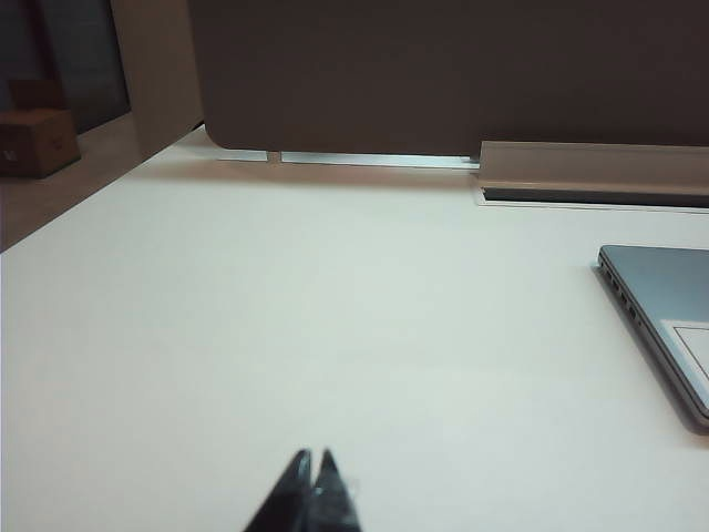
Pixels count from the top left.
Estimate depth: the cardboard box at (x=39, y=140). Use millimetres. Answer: 2907 millimetres.
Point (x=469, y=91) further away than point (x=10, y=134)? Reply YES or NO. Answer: NO.
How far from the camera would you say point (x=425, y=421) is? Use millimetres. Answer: 319 millimetres.
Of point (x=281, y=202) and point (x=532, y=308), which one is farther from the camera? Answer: Point (x=281, y=202).
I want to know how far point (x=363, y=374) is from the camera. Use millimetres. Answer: 359 millimetres.
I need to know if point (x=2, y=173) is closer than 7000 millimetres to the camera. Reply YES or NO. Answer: YES.
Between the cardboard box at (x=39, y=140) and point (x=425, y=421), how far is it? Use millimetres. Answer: 3321 millimetres.
